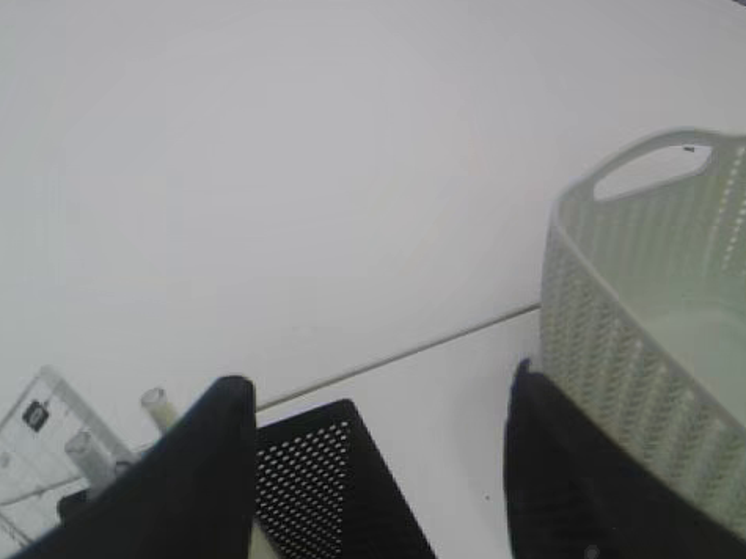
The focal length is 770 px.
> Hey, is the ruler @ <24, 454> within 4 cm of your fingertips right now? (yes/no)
No.
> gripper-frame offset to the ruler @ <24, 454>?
Left 6.9 cm / down 2.4 cm / forward 2.4 cm.
